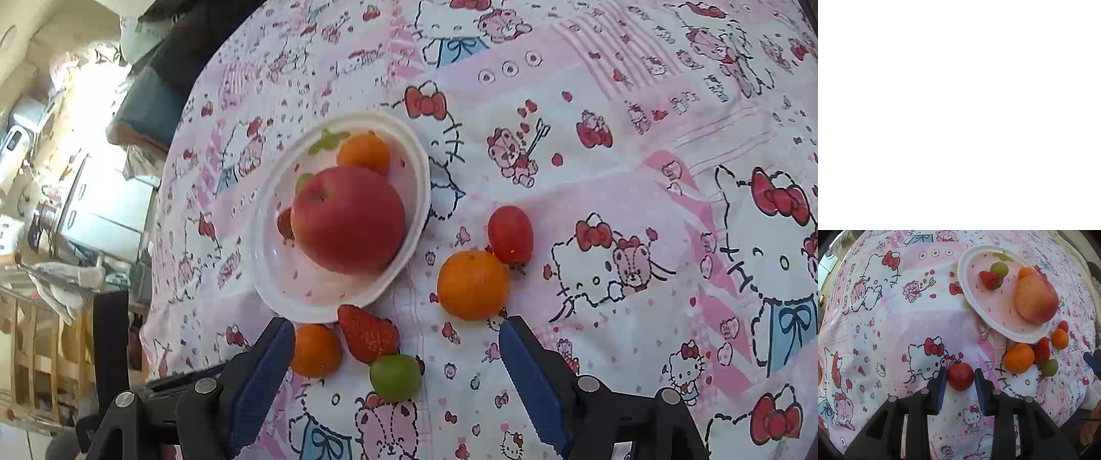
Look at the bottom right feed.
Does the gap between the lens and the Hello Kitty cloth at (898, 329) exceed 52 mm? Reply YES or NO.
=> YES
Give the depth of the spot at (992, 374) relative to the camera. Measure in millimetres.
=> 141 mm
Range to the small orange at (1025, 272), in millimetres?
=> 141 mm
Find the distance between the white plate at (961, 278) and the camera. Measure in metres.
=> 0.127 m
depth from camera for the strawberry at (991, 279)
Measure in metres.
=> 0.136 m
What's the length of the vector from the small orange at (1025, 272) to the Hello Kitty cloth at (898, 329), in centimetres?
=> 22.6 cm
